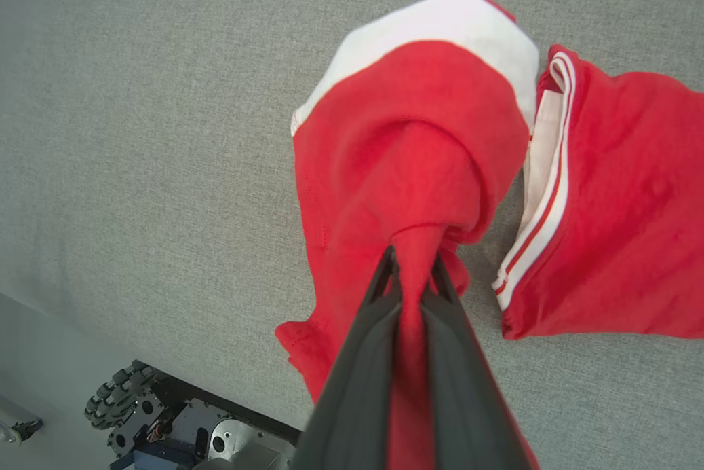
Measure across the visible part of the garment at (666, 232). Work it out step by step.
Actual size ≈ 14.9 cm
Edges: (661, 333), (675, 81)
Size in pixels = √((675 − 661)² + (333 − 81)²) = 252 px
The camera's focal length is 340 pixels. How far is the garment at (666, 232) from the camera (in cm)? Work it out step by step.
Depth = focal length × actual size / size in pixels = 340 × 14.9 / 252 = 20.1 cm
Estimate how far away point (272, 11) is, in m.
0.241
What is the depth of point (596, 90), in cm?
19.7
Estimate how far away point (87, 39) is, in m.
0.298
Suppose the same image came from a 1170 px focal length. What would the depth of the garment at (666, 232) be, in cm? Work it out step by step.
Depth = focal length × actual size / size in pixels = 1170 × 14.9 / 252 = 69.2 cm
